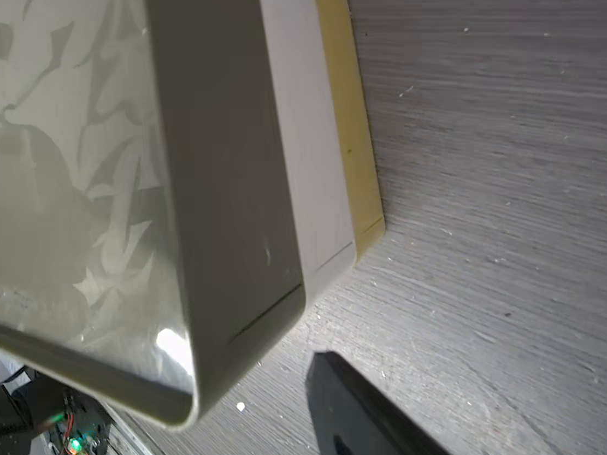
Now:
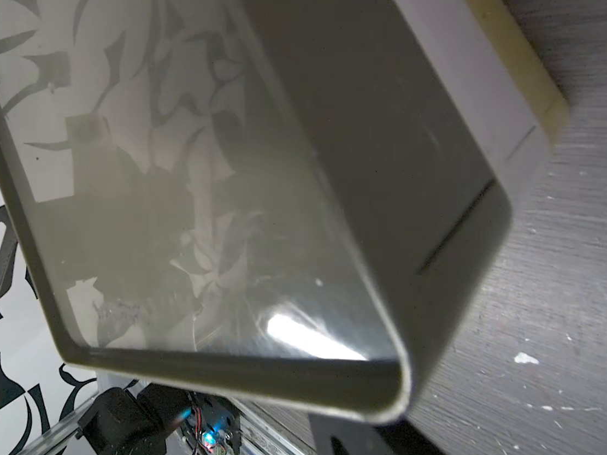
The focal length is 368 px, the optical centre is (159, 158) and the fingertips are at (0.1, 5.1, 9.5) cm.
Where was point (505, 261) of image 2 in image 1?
[352, 305]
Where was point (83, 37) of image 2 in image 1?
[33, 16]
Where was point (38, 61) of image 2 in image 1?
out of view
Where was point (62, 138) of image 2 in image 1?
out of view
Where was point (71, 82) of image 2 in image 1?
[10, 56]
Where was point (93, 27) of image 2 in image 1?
[44, 9]
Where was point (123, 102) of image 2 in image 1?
[60, 90]
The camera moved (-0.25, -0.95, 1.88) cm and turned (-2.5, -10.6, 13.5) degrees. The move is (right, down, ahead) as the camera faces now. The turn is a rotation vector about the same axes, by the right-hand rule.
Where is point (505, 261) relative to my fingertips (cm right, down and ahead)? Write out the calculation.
Match in image 1: (352, 305)
Lens distortion: small, but non-square pixels can throw off triangulation
Depth by eye ~ 21.9 cm
Right of the camera ~ 20.7 cm
Down from the camera ~ 5.7 cm
From the fingertips = (right, down, depth) - fingertips = (20.7, 5.7, 21.9) - (0.1, 5.1, 9.5) = (20.6, 0.6, 12.4) cm
Between the fingers? no
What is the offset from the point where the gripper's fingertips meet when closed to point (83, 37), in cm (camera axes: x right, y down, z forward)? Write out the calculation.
Match in image 1: (33, 16)
Lens distortion: small, but non-square pixels can throw off triangulation
Depth by eye ~ 12.6 cm
Right of the camera ~ -2.6 cm
Down from the camera ~ -3.9 cm
From the fingertips = (right, down, depth) - fingertips = (-2.6, -3.9, 12.6) - (0.1, 5.1, 9.5) = (-2.7, -9.0, 3.1) cm
Between the fingers? no
